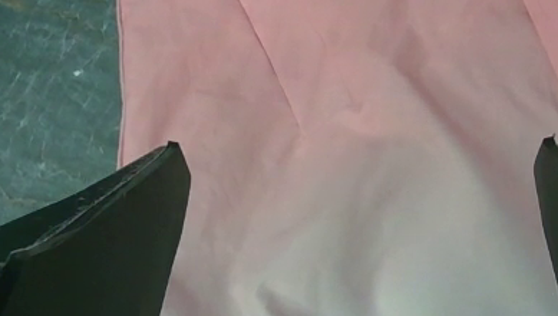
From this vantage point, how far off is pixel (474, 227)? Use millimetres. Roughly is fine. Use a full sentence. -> The z-distance from the camera to pixel (474, 227) is 249 mm.
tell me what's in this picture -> a piece of pink fabric with some seams lies on a dark green, marbled-looking surface, with two black gripper fingers at the sides.
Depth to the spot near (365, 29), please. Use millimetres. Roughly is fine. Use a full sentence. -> In camera coordinates, the spot near (365, 29) has a depth of 312 mm.
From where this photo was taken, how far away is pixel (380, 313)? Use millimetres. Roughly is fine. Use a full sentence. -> The distance from the camera to pixel (380, 313) is 258 mm.
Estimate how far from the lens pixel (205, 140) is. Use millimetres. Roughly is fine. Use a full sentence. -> From the lens, pixel (205, 140) is about 321 mm away.
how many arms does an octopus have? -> an octopus has eight arms.
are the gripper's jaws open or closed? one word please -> open
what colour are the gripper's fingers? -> the gripper's fingers are black.
